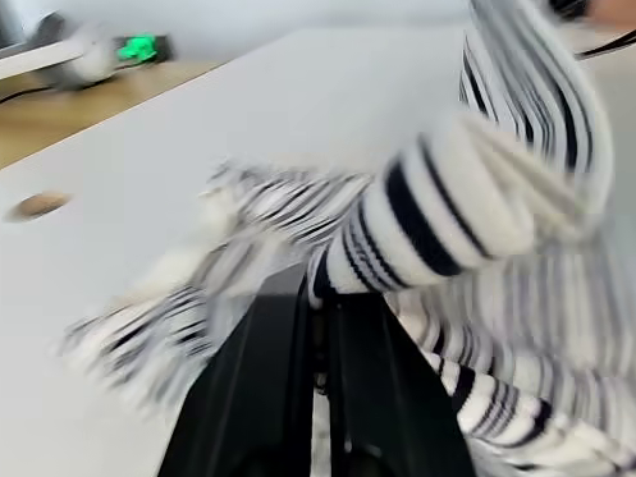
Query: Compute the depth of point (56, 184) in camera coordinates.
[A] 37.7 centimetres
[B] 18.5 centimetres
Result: [A]
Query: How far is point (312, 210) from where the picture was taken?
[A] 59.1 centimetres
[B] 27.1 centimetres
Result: [B]
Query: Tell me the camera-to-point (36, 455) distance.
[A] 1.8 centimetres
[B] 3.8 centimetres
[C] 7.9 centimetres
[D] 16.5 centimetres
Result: [D]
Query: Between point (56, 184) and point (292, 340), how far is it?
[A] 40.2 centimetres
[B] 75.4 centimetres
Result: [A]
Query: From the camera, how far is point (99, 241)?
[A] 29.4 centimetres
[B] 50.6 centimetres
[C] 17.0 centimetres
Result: [A]
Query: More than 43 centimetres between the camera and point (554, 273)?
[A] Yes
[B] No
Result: [B]
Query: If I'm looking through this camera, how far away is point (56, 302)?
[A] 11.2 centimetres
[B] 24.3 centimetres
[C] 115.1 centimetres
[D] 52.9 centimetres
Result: [B]
